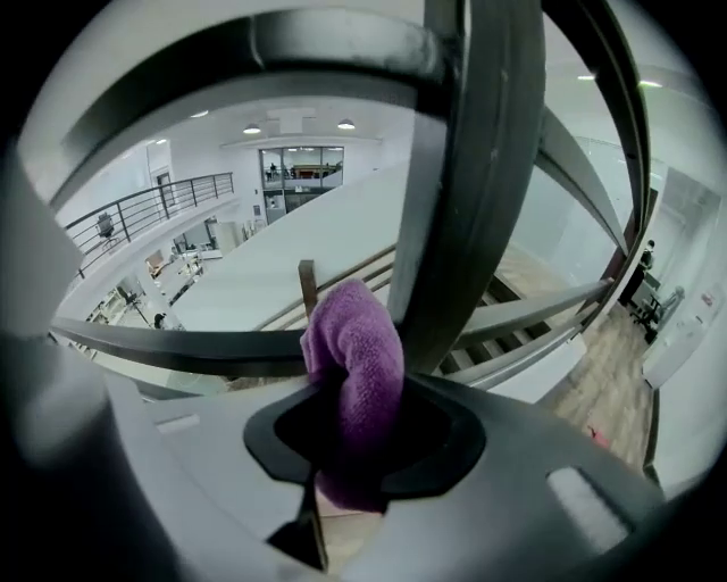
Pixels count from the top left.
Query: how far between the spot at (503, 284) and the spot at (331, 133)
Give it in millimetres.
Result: 6916 mm.
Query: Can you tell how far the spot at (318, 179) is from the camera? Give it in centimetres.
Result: 617.1 cm.
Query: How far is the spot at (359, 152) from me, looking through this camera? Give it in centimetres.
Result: 569.1 cm.
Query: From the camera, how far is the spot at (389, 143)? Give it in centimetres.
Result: 459.0 cm.
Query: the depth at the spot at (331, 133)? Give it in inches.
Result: 189.7 in.
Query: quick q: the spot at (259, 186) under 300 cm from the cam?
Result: Nope.
